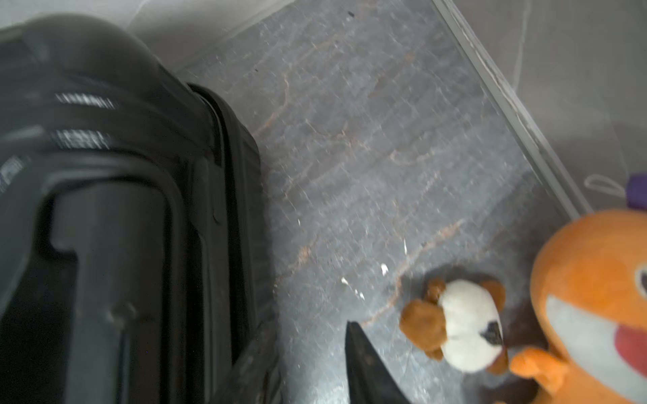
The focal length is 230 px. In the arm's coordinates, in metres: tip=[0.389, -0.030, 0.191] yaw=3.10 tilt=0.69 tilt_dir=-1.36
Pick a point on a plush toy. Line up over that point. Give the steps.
Plush toy: pixel (450, 324)
Spot straight below the gripper: (346, 280)
Offset right in the image: about 0.097 m
Offset up in the image: about -0.030 m
Image right, in the arm's axes = (cos(yaw), sin(yaw)) = (cos(3.10), sin(3.10)) = (-0.999, 0.042)
Image up, in the arm's axes = (-sin(yaw), cos(yaw)) = (-0.042, -0.999)
Move = offset right * image right + offset up * image up = 0.097 * (-0.999, 0.042) + (-0.030) * (-0.042, -0.999) = (-0.096, 0.034) m
New position = tip + move = (0.389, -0.030) + (-0.096, 0.034) = (0.293, 0.004) m
Distance to move = sqrt((-0.096)^2 + 0.034^2) = 0.102 m
Lined up before the move (within 0.02 m)? 0.102 >= 0.02, so no
